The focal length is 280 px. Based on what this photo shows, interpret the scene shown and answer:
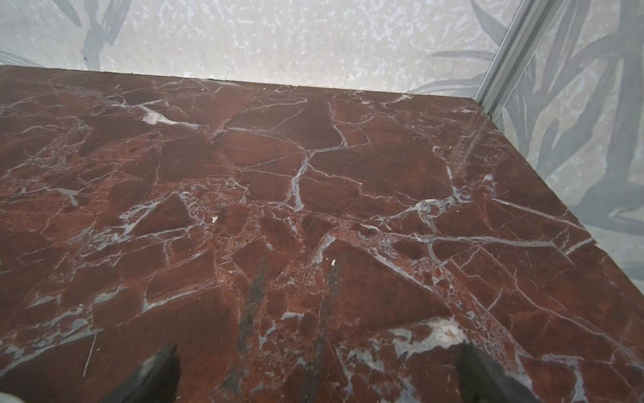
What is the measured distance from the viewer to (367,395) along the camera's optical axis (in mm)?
160

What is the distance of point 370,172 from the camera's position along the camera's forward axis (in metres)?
0.293

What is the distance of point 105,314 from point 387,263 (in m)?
0.193

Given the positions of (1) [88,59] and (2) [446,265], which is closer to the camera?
(2) [446,265]

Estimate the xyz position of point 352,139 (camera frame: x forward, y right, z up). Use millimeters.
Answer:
(330, 36, 68)

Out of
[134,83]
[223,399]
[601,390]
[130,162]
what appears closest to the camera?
[223,399]

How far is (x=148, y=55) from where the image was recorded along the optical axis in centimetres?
39.6

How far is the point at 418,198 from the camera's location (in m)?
0.274

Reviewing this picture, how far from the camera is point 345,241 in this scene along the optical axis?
230mm

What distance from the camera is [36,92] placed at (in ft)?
1.054

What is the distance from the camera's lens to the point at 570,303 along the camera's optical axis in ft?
0.708

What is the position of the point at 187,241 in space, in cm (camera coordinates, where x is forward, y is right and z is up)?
(21.2, -10.3, -2.8)

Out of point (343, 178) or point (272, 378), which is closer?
point (272, 378)

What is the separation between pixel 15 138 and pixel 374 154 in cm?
36.2

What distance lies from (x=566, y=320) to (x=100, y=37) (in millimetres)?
589

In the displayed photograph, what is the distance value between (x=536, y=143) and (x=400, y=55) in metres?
0.226

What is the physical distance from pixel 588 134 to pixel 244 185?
1.286ft

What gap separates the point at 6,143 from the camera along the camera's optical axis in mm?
260

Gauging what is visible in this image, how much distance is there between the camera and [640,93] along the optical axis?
28.3 cm

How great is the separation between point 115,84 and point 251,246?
0.305m

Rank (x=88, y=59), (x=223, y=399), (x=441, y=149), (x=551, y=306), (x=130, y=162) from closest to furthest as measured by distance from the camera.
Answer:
(x=223, y=399)
(x=551, y=306)
(x=130, y=162)
(x=441, y=149)
(x=88, y=59)

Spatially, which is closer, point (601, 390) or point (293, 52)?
point (601, 390)

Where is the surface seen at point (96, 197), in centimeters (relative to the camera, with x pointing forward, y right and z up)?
(22.9, -18.9, 0.3)
